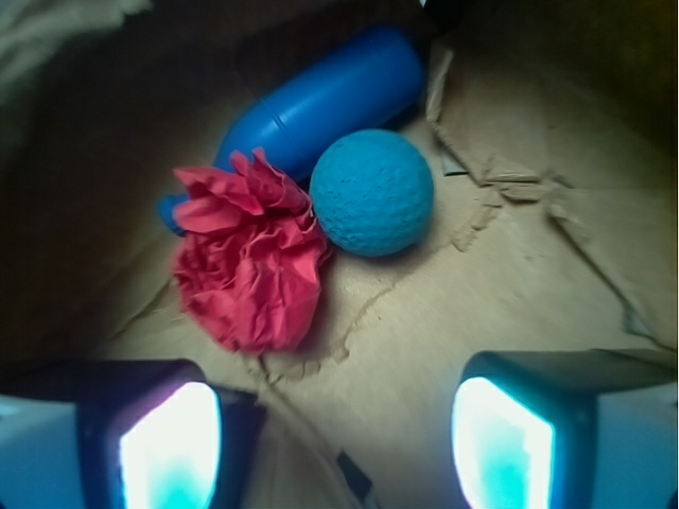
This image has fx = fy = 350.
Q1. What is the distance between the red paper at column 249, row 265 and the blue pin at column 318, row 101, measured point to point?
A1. About 6.5 centimeters apart.

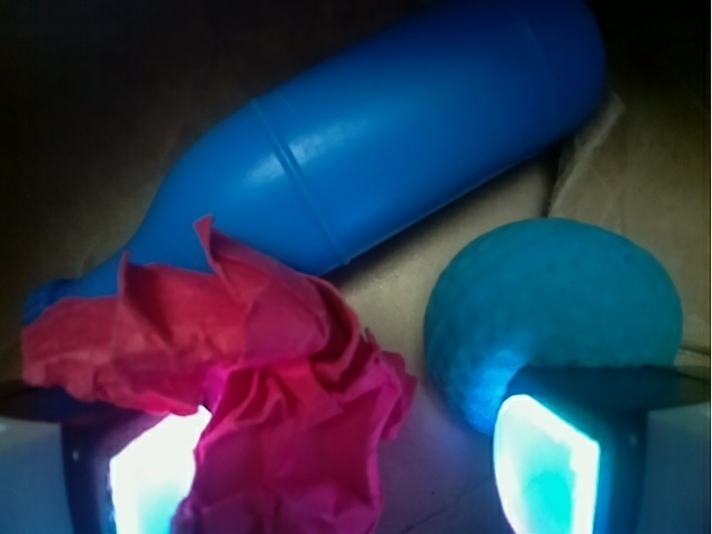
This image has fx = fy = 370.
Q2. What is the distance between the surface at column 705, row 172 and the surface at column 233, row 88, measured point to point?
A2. About 10.6 centimeters apart.

